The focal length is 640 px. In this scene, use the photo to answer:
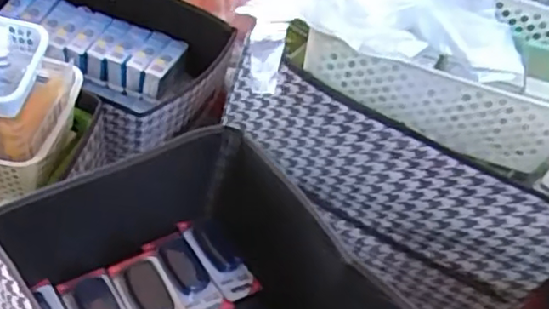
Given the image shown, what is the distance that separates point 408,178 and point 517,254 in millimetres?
139

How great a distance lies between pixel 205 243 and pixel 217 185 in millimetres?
68

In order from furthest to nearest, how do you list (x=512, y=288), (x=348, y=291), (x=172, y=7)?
(x=172, y=7), (x=512, y=288), (x=348, y=291)

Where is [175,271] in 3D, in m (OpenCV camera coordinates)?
(-0.108, 0.128, 0.692)

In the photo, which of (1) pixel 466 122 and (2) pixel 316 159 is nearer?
(1) pixel 466 122

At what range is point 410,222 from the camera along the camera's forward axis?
77.1 cm

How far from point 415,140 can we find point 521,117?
97 millimetres

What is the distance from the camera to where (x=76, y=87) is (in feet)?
2.75

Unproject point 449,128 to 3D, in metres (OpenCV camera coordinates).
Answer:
(0.174, -0.025, 0.701)

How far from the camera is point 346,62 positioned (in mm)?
692

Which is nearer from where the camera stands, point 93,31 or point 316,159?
point 316,159

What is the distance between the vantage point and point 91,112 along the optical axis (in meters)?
0.89

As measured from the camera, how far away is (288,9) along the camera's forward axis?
692 mm

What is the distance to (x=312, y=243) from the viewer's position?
643 mm

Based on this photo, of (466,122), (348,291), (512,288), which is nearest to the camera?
(348,291)

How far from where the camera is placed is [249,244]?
731 mm

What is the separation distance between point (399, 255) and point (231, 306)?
0.23 meters

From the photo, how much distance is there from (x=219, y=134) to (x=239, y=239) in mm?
136

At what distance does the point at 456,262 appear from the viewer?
0.78m

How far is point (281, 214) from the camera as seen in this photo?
0.67 metres

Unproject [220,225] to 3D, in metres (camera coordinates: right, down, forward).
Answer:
(-0.064, 0.083, 0.755)

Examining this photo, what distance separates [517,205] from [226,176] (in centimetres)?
29.5
